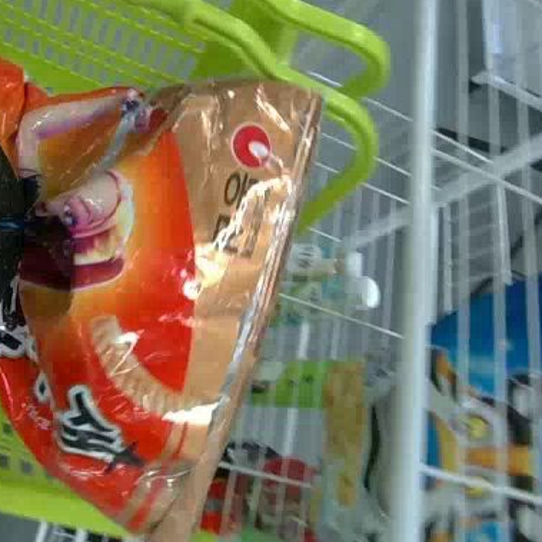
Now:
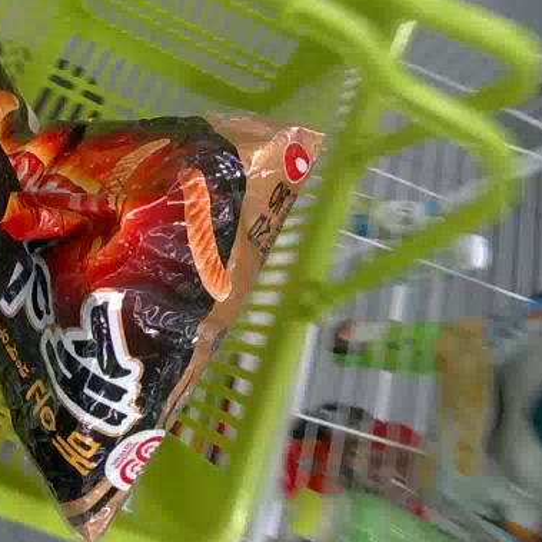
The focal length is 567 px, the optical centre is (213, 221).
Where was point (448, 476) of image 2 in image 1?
[331, 509]
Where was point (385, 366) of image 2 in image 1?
[289, 404]
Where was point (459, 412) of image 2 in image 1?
[341, 447]
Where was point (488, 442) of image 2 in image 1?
[364, 475]
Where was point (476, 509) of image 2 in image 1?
[354, 538]
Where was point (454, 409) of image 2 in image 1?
[337, 445]
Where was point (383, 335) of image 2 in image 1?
[287, 374]
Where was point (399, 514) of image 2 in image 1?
out of view
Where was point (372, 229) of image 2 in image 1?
hidden
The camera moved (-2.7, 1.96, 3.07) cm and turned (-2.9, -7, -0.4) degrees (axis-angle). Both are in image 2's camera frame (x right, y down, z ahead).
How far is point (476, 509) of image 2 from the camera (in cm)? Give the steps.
In image 1: (354, 538)
Lens distortion: too large to triangulate
Depth by eye: about 39.6 cm
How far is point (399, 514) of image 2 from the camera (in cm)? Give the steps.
In image 1: out of view, so can't triangulate
Depth by eye: about 39.3 cm
